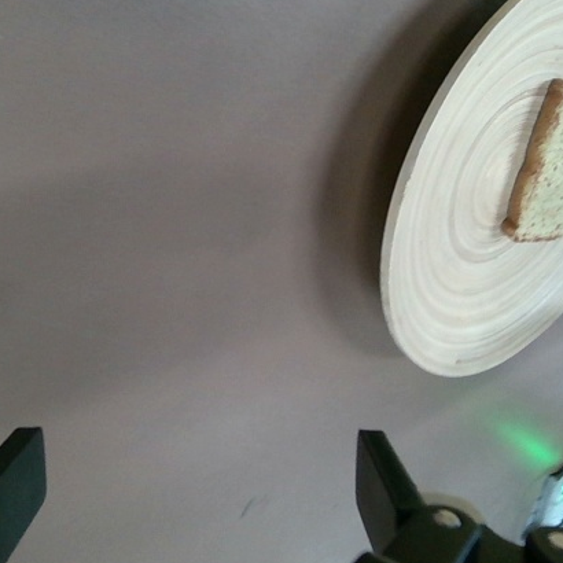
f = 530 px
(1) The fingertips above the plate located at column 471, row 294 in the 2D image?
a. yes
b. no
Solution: b
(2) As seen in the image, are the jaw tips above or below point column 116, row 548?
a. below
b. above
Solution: b
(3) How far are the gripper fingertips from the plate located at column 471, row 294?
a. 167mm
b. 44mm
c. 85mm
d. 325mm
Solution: d
